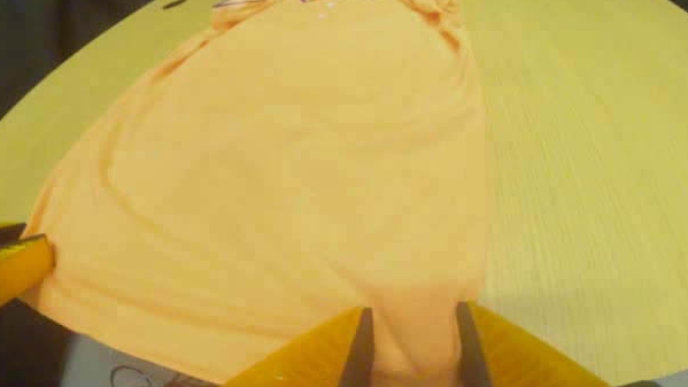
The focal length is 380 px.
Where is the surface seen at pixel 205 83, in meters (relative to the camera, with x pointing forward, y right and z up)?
(0.298, -0.128, 0.106)

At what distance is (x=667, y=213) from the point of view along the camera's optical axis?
0.147 m

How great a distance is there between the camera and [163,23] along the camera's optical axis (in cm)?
48.9

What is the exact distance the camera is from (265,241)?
182 mm

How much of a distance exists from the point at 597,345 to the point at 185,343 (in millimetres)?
185

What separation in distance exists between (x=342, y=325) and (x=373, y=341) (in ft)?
0.046

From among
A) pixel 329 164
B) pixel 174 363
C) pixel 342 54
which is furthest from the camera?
pixel 342 54

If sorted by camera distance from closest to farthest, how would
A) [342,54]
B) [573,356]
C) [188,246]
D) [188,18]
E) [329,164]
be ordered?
[573,356], [188,246], [329,164], [342,54], [188,18]

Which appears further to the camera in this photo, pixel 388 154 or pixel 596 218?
pixel 388 154

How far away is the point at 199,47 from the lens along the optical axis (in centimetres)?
36.0

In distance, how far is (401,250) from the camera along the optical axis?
167 millimetres

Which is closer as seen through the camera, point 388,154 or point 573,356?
point 573,356

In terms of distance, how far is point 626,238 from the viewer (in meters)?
0.146

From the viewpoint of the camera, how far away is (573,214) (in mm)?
163

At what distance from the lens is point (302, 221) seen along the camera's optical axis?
0.614ft

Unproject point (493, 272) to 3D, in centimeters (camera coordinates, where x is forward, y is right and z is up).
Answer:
(15.3, 6.6, -4.2)

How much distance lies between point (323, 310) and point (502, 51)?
0.927 feet

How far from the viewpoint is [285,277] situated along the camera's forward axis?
0.549 feet

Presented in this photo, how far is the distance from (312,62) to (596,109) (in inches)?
9.33

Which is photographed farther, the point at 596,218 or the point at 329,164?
the point at 329,164

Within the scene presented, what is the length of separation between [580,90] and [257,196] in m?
0.249

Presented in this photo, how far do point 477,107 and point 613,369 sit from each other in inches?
7.86

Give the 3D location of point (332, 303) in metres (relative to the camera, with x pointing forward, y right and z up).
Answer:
(0.155, -0.007, -0.055)
